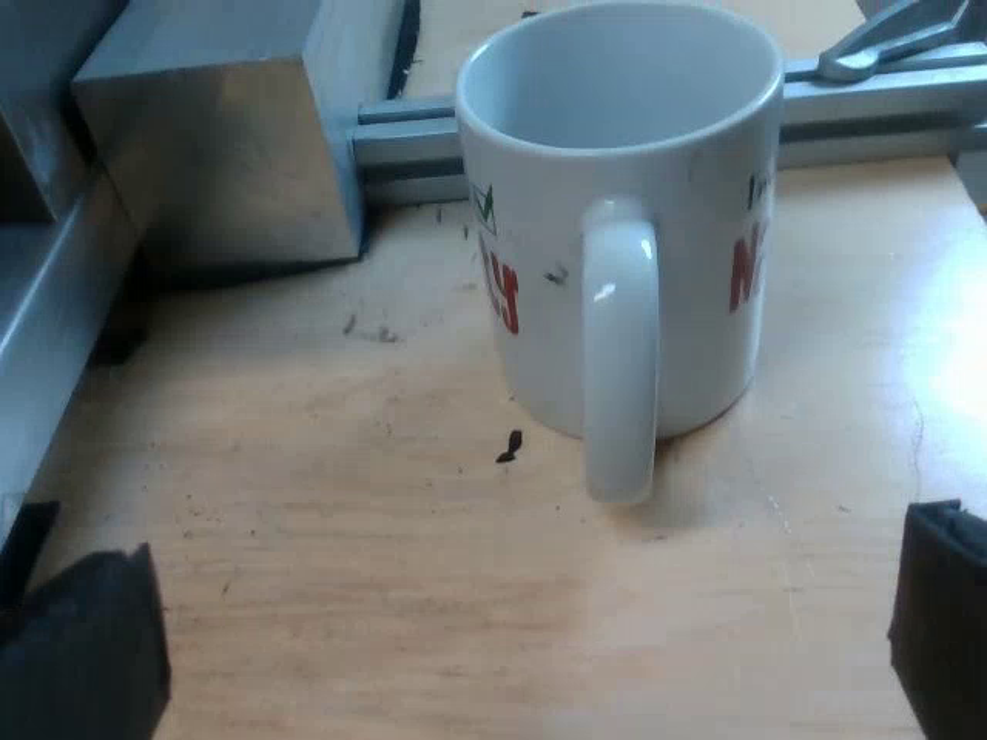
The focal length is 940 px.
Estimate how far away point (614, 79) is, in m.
0.281
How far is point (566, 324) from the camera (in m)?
0.251
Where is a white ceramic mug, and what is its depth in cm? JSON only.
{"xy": [622, 122], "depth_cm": 28.7}
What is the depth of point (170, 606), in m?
0.256
